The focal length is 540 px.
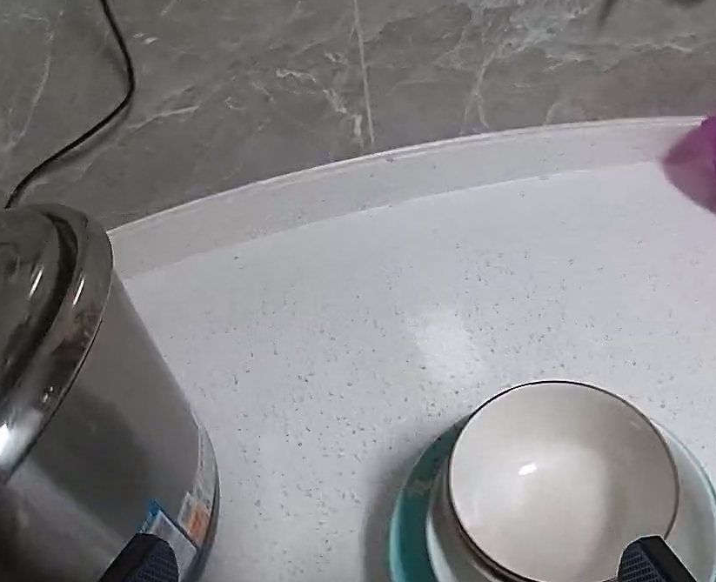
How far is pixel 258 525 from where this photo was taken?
0.31 meters

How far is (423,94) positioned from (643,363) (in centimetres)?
38.5

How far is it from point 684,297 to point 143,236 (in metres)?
0.59

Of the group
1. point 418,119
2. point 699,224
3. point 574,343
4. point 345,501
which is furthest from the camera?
point 418,119

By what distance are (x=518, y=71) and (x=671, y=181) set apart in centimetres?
23.2

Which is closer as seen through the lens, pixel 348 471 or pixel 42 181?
pixel 348 471

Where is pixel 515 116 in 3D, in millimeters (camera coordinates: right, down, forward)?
(184, -218, 612)

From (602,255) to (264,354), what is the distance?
32.4 cm

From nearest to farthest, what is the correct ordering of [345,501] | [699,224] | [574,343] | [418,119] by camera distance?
[345,501], [574,343], [699,224], [418,119]

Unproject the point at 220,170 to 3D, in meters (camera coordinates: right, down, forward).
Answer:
(-0.163, -0.147, 0.618)

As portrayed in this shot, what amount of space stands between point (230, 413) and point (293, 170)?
33.6 cm

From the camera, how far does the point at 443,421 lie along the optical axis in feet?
1.17

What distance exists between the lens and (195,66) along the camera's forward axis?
541 mm

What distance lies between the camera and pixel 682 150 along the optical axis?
0.63 metres

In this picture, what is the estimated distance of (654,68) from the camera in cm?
57.2

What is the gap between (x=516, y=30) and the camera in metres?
0.54

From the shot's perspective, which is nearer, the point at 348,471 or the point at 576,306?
the point at 348,471

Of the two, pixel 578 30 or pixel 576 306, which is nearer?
pixel 576 306

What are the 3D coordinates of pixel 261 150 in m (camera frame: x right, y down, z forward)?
(-0.113, -0.167, 0.611)

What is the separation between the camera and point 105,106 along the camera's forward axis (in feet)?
1.79

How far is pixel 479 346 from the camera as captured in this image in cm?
40.6

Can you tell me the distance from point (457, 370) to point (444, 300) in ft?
0.27

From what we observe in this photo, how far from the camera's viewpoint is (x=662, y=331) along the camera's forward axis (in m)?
0.39
